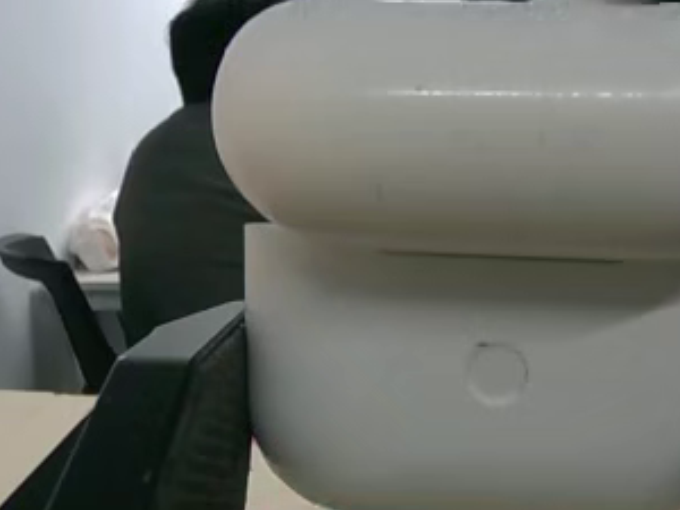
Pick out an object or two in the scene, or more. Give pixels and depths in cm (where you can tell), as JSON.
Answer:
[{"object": "case", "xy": [497, 377], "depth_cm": 8.6}, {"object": "person", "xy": [202, 196]}]

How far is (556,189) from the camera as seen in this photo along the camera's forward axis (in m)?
0.074

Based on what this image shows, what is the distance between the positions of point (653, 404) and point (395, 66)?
40 millimetres

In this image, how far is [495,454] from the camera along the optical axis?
86 mm

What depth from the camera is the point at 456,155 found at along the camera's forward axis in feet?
0.247

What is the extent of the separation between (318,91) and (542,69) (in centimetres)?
1.9

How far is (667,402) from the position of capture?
8.1 centimetres

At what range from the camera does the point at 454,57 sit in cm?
7.7

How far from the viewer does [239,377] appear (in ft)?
0.301

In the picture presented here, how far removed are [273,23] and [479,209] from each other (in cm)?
2.6

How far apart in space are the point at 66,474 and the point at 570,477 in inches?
1.82

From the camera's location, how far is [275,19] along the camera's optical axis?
0.084 m

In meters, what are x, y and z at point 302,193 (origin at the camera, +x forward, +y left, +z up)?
(0.081, 0.003, 0.005)

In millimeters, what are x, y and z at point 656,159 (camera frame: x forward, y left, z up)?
(71, -26, 8)

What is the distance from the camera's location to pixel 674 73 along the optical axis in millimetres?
73

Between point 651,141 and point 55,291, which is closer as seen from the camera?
point 651,141

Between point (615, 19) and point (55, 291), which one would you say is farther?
point (55, 291)
